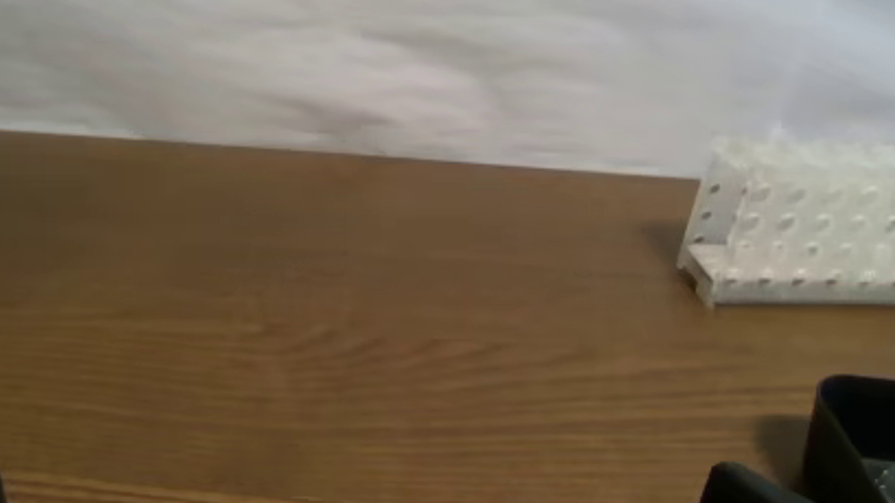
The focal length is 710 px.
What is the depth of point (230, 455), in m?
0.328
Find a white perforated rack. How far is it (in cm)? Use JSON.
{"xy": [830, 221], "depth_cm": 42.3}
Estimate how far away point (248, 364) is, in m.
0.385
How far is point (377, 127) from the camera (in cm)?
63.1
